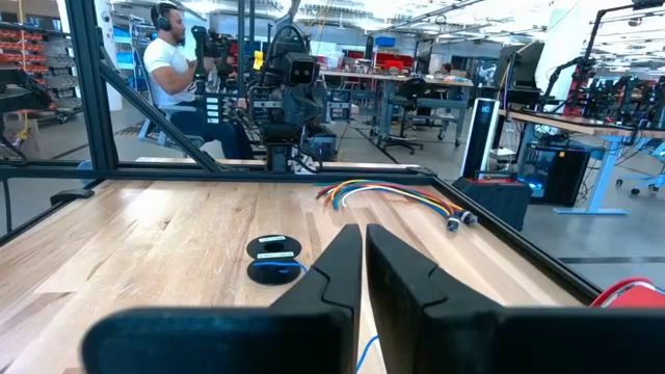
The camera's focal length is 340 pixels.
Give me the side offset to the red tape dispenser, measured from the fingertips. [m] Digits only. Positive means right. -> 0.233
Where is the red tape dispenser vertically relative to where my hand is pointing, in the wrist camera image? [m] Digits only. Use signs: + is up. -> -0.120
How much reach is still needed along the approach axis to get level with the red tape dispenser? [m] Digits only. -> 0.124
